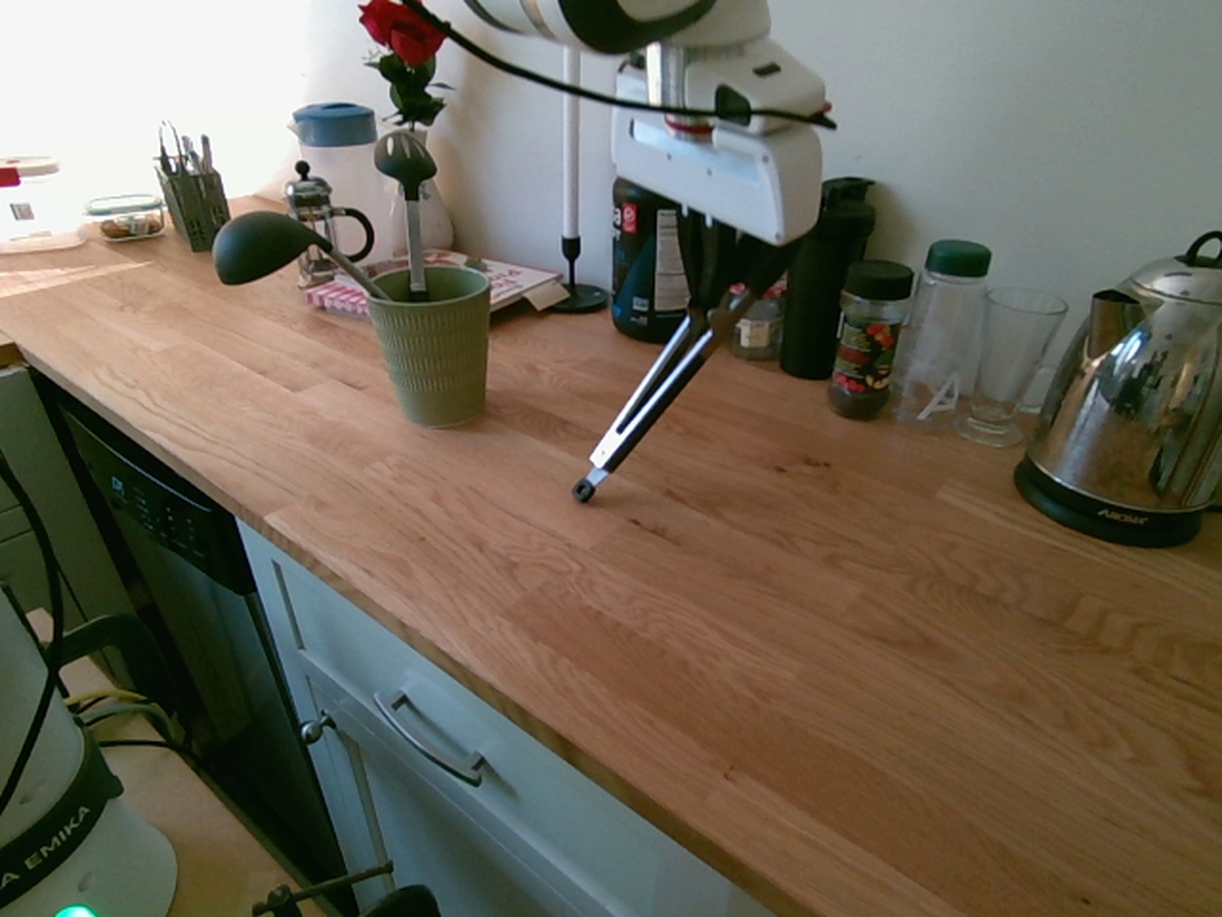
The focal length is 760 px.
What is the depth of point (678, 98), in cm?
52.5
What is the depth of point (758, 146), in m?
0.506
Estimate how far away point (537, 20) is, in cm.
47.1
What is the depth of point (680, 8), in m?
0.445
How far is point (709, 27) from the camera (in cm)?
48.8
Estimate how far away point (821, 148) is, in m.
0.521
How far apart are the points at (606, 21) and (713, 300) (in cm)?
26.7
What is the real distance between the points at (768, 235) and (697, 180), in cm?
7.8
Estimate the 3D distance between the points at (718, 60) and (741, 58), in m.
0.016
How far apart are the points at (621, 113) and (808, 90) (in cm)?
17.2
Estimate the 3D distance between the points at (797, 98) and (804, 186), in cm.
5.6
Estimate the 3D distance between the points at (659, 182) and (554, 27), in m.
0.177
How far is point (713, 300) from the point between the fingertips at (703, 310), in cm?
1.8
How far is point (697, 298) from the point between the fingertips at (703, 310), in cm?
2.1
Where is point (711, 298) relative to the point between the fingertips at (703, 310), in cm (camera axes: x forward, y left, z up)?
-2.0, -0.4, 0.6
